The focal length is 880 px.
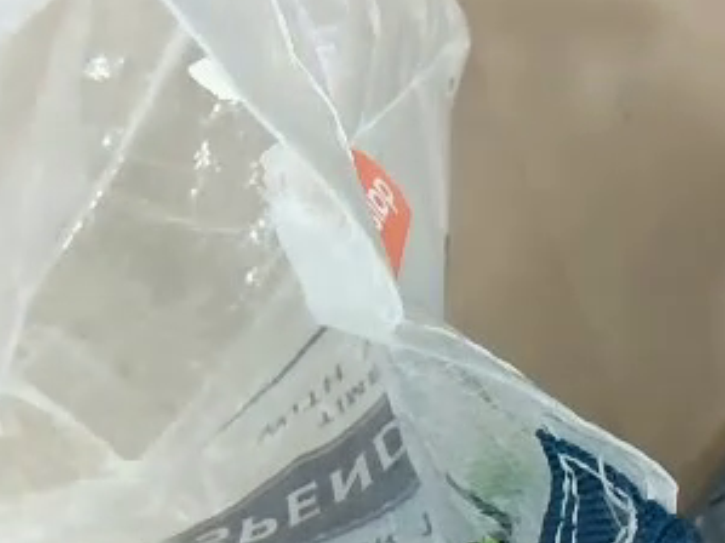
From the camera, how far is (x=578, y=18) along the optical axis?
33.4cm

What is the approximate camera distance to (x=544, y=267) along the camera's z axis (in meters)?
0.345

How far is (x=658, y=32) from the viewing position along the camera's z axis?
33.0cm

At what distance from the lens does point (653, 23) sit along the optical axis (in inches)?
12.98

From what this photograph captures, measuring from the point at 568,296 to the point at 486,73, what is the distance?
0.311 ft

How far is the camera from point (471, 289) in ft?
1.150

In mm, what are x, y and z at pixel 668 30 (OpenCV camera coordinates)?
(119, -99, 329)

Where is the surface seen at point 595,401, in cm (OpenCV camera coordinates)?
(9.5, 5.2, 34.7)

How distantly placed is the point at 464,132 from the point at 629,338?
106mm

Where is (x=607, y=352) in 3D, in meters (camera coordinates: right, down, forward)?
(0.099, 0.032, 0.345)

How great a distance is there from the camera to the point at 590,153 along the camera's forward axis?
33.8cm

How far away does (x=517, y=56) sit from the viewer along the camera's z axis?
0.339m

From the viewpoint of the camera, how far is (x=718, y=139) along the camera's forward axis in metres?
0.330

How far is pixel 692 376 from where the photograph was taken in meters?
0.340
